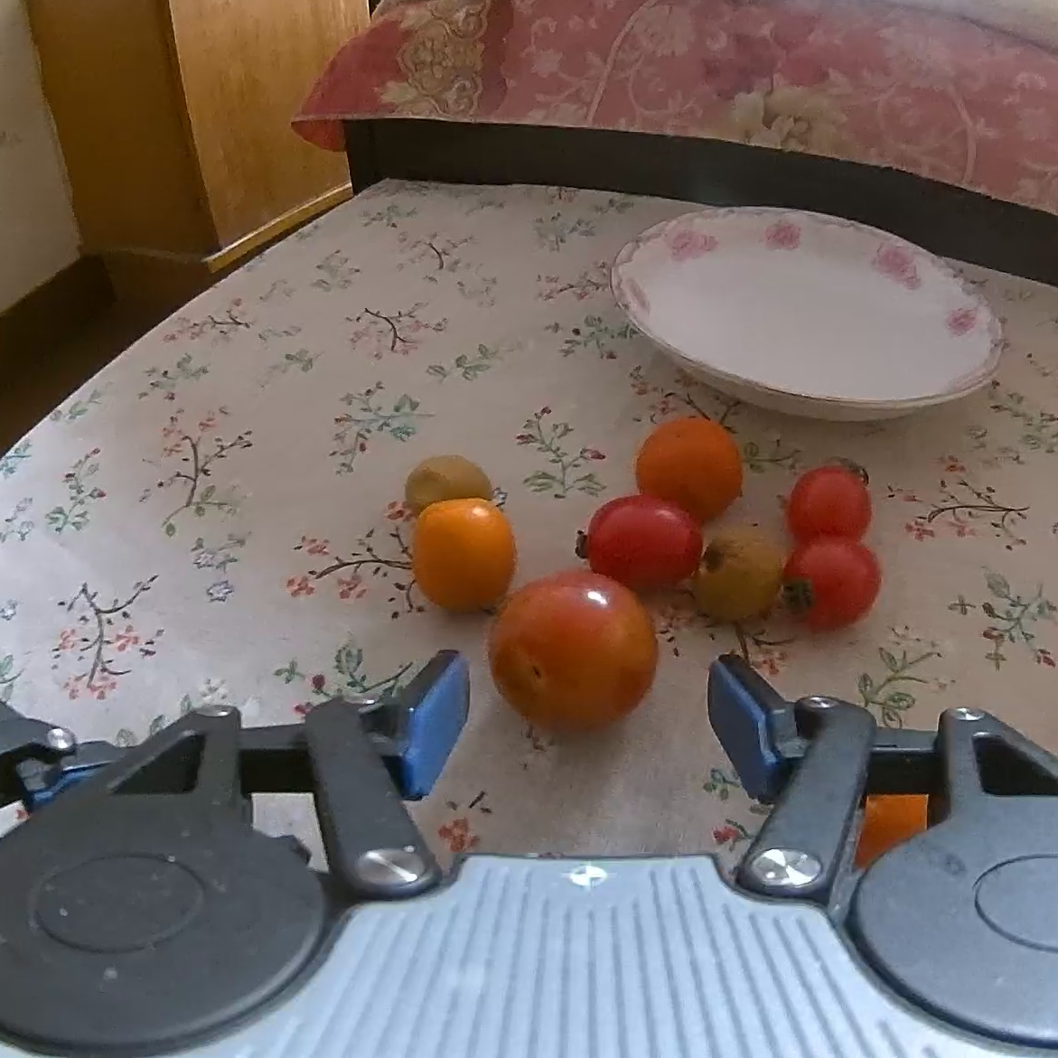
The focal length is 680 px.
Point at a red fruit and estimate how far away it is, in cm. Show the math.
Pixel: (642, 541)
Edge pixels: (592, 517), (697, 567)
Size in pixels = √((697 − 592)² + (567 − 517)²) = 116 px
Real size ≈ 3.5 cm
Distance from the camera = focal length × real size ÷ size in pixels = 680 × 3.5 ÷ 116 = 20.5 cm
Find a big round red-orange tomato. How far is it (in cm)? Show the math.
Pixel: (572, 643)
Edge pixels: (492, 676), (653, 627)
Size in pixels = √((653 − 492)² + (676 − 627)²) = 168 px
Real size ≈ 4.2 cm
Distance from the camera = focal length × real size ÷ size in pixels = 680 × 4.2 ÷ 168 = 17.0 cm
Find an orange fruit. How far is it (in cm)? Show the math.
Pixel: (688, 460)
Edge pixels: (645, 440), (741, 489)
Size in pixels = √((741 − 645)² + (489 − 440)²) = 108 px
Real size ≈ 3.6 cm
Distance from the camera = focal length × real size ÷ size in pixels = 680 × 3.6 ÷ 108 = 22.7 cm
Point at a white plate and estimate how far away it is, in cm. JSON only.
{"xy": [803, 313], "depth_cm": 31.2}
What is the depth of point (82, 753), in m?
0.121
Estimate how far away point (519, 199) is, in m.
0.435
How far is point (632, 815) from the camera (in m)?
0.160
